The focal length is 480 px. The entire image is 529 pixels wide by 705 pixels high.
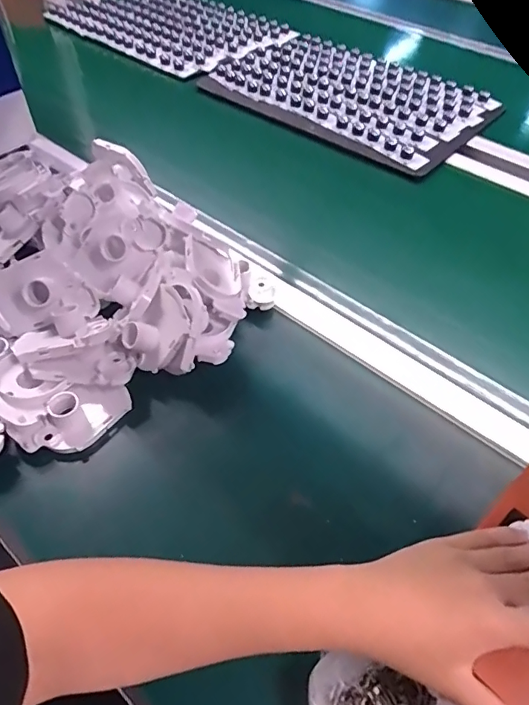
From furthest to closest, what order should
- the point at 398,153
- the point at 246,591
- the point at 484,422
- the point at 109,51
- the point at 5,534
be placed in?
1. the point at 109,51
2. the point at 398,153
3. the point at 484,422
4. the point at 5,534
5. the point at 246,591

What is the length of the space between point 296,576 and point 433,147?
0.705 metres

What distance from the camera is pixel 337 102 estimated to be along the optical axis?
0.832 metres

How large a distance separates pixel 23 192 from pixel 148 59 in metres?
0.572

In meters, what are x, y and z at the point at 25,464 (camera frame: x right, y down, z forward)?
(-0.215, 0.101, 0.431)

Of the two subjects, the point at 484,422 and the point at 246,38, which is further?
the point at 246,38

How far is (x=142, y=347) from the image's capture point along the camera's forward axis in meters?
0.470

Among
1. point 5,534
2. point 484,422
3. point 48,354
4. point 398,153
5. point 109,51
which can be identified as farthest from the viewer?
point 109,51

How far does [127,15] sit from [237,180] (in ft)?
1.386

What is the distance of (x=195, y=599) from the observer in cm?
29.9

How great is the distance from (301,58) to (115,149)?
20.01 inches

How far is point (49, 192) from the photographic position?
22.46 inches

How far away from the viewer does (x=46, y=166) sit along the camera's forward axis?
646 millimetres

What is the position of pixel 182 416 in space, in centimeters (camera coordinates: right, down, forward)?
(-7.9, 6.2, 46.4)

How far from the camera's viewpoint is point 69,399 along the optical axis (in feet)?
1.419

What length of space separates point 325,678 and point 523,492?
0.622 feet

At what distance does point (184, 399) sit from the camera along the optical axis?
47.2cm

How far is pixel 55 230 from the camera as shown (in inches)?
20.49

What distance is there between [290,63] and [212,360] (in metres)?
0.726

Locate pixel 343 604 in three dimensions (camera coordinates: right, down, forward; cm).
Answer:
(4.7, 14.8, 28.2)

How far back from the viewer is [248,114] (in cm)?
88.5

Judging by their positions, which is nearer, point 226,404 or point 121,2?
point 226,404
